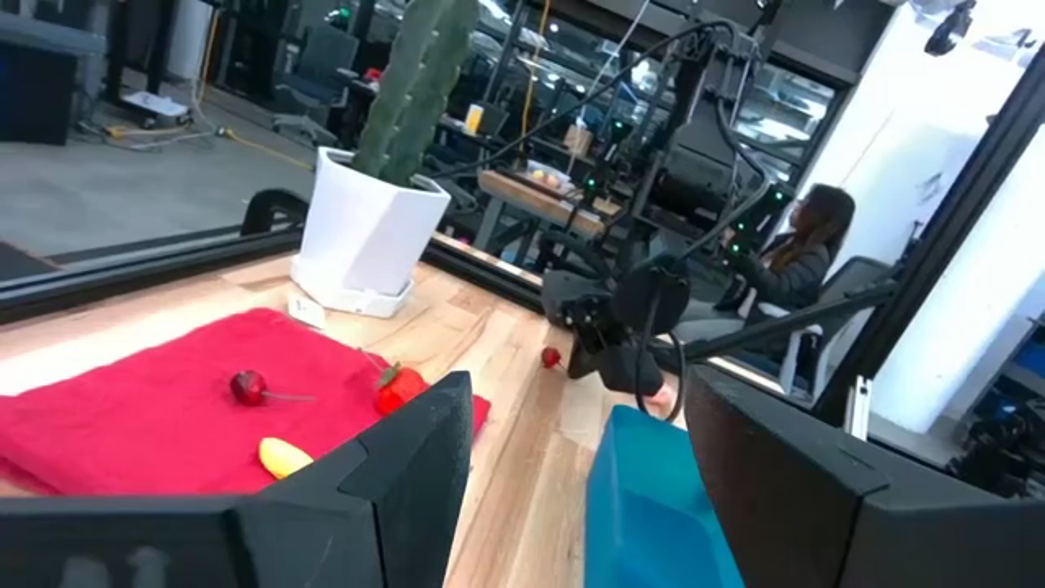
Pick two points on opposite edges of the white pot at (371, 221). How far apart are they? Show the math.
Actual size ≈ 11.5 cm
Edges: (308, 219), (419, 257)
Size in pixels = √((419 - 308)² + (257 - 219)²) = 117 px
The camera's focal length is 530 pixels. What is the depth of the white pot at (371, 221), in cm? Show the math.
Depth = focal length · actual size / size in pixels = 530 · 11.5 / 117 = 52.1 cm
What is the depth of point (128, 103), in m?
3.383
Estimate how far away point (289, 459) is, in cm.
31.8
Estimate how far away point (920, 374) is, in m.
3.659
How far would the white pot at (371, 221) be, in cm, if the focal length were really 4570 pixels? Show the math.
Depth = focal length · actual size / size in pixels = 4570 · 11.5 / 117 = 449.2 cm
